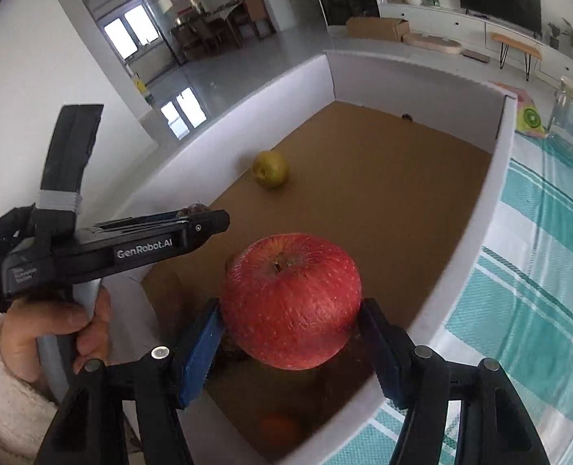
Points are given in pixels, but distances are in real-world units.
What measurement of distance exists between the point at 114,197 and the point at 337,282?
2.105 metres

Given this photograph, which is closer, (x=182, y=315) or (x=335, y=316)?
(x=335, y=316)

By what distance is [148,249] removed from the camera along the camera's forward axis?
116mm

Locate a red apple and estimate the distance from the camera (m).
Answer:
(291, 300), 0.094 m

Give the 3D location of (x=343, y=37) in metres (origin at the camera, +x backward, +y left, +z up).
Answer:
(-2.153, -0.630, 2.223)

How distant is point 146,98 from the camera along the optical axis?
2949 millimetres

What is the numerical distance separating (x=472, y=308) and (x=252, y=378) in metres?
0.212

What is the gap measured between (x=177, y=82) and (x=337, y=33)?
2.386 metres

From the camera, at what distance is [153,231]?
11.9 centimetres

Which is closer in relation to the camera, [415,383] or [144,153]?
[415,383]

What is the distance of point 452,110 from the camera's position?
250 millimetres

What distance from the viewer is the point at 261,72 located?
2.126m

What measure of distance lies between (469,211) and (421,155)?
0.099 meters

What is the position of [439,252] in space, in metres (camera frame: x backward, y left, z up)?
(-0.210, -0.148, -0.019)

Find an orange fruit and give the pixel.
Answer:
[281, 430]

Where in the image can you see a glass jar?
(571,113)

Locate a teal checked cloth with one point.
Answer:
(551, 304)

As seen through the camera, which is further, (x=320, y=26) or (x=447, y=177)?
(x=320, y=26)

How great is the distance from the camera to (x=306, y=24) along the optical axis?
2.986 metres

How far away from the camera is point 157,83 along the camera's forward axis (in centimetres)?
359.6

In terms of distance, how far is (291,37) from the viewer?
2.645 meters
